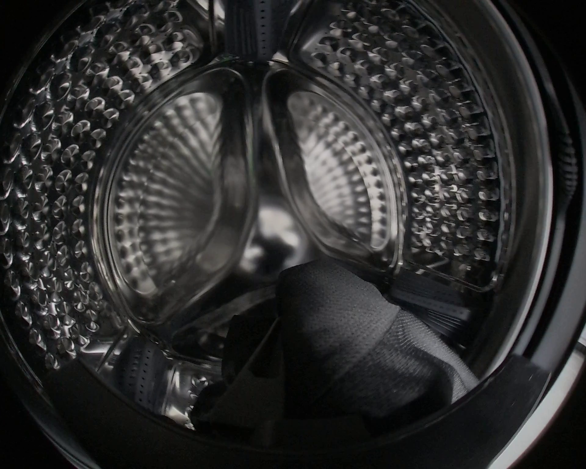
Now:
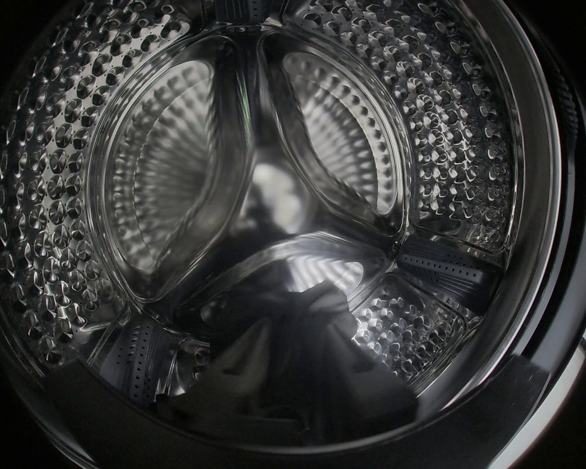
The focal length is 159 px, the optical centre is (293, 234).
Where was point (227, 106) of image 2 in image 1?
[232, 140]
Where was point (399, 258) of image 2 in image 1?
[391, 293]
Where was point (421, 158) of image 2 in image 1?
[415, 197]
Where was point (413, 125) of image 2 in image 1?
[408, 165]
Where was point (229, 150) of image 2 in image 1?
[232, 186]
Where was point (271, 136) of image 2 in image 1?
[272, 172]
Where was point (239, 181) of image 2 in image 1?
[239, 217]
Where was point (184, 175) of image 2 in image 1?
[187, 204]
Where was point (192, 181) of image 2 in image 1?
[194, 212]
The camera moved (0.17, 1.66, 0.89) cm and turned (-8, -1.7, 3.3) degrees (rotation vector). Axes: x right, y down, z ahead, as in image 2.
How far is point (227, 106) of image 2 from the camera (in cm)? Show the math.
In image 1: (232, 140)
Lens distortion: too large to triangulate
Depth ~ 13.7 cm
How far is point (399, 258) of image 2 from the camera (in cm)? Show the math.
In image 1: (391, 293)
Lens distortion: too large to triangulate
Depth ~ 23.7 cm
